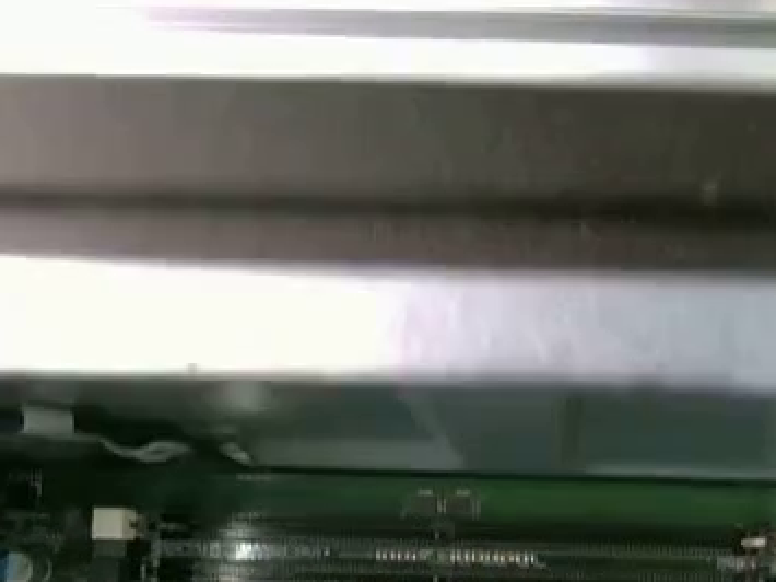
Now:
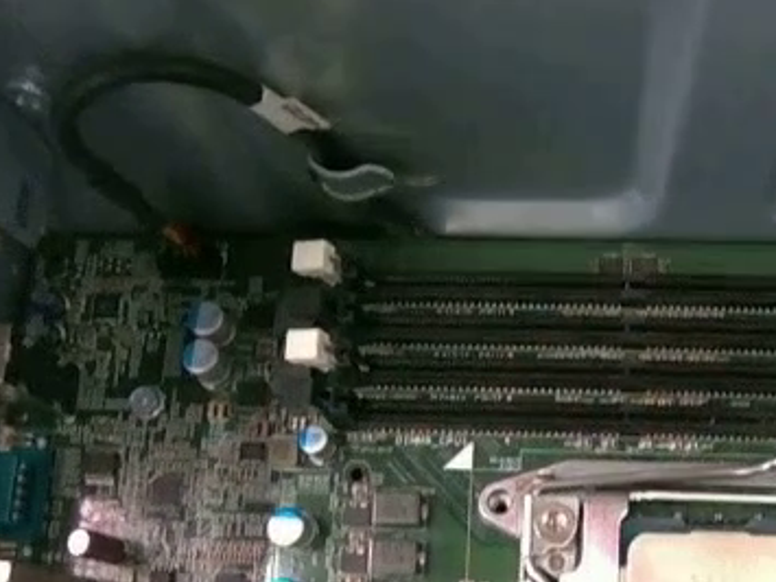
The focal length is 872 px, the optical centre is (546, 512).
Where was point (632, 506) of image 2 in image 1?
out of view
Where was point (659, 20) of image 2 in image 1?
[400, 406]
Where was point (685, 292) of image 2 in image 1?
[494, 540]
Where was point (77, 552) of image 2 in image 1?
out of view
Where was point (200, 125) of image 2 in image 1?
out of view
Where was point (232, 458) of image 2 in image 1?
out of view
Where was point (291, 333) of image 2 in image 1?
out of view
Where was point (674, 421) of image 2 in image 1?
out of view
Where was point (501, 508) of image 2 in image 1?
out of view
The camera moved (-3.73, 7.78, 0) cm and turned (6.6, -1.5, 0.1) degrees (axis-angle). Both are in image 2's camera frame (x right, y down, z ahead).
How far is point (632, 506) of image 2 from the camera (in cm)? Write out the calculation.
In image 1: out of view, so can't triangulate
Estimated depth ≈ 18.7 cm
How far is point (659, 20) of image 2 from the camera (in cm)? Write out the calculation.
In image 1: (400, 406)
Lens distortion: small
Corrected for the turn = (400, 406) rotated by (-6.6, 1.5, -0.1) degrees = (424, 507)
Shift in y = 507 - 20 = 487 px
Pixels from centre = 507 - 512 = -5 px
Depth = (focal length · move down - pixels from centre · move ahead) / shift = (872 · 7.78 - (-5) · 0) / 487 = (6784.16 - 0) / 487 = 6784.16 / 487 = 13.9 cm
